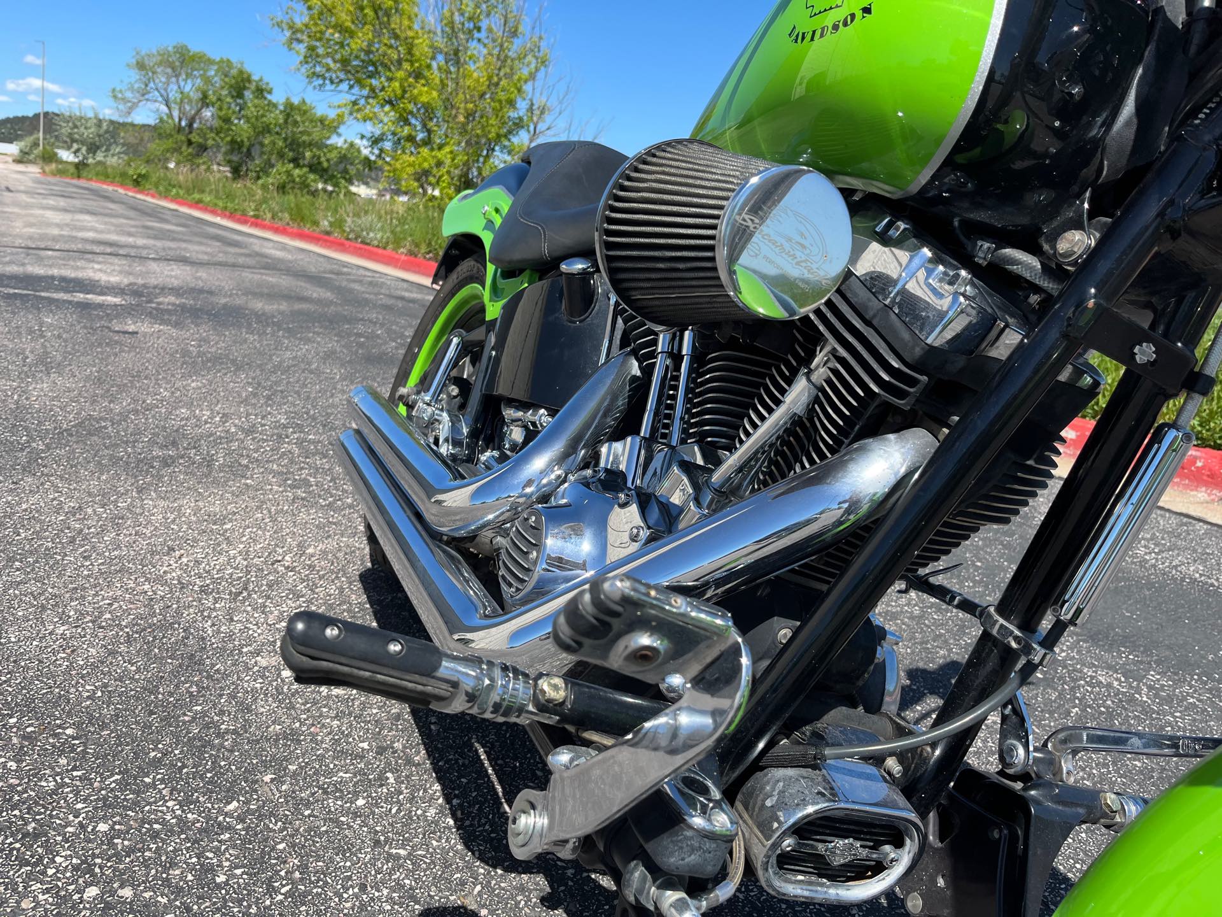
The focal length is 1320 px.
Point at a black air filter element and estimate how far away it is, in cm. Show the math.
Position in the image: (671, 231)
Endpoints: (657, 324), (686, 141)
Size in pixels = sqrt((686 - 657)^2 + (324 - 141)^2) = 185 px
Actual size: about 13.0 cm
Distance = focal length * actual size / size in pixels = 1320 * 13.0 / 185 = 92.8 cm
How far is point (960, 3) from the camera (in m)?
0.827
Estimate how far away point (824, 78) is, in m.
0.891
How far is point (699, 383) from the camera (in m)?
1.055
